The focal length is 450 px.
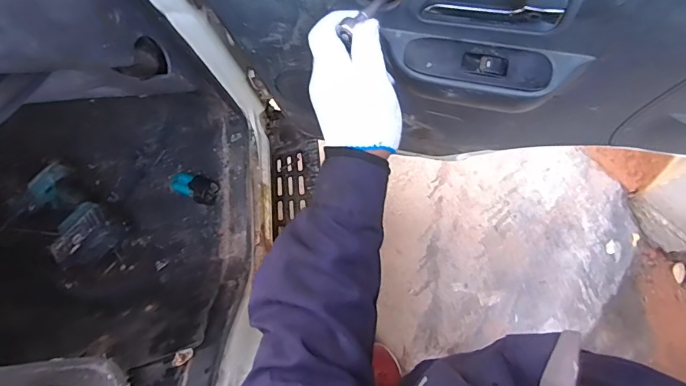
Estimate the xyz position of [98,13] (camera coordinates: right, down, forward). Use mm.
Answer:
(-284, -210, 523)

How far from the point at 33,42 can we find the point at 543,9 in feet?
1.53

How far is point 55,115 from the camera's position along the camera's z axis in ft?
3.05

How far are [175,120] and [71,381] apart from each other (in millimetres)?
509

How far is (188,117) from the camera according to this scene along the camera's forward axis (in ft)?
3.08

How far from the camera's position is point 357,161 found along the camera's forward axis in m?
0.41

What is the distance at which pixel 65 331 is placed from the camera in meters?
0.81

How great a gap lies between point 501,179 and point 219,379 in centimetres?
105.7

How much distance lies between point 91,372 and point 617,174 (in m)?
1.39

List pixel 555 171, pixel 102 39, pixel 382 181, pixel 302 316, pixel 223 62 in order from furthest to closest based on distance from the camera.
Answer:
1. pixel 555 171
2. pixel 223 62
3. pixel 102 39
4. pixel 382 181
5. pixel 302 316

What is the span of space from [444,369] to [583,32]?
0.32 metres

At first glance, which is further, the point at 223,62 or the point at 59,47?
the point at 223,62

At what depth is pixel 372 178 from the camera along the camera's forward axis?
416 millimetres

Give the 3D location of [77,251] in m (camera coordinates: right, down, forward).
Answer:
(-0.459, 0.098, 0.815)

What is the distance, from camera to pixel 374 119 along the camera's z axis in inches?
16.69

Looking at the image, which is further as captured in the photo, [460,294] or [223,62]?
[460,294]

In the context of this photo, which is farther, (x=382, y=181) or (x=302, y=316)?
(x=382, y=181)

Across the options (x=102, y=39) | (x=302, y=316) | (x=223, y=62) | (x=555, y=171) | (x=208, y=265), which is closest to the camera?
(x=302, y=316)

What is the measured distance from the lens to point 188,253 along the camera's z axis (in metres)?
0.90

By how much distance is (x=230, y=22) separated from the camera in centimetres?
54.1

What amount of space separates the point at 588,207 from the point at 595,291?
0.27 m

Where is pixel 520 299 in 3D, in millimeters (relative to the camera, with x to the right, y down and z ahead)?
(550, 325, 1395)

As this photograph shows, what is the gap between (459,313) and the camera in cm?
144.6
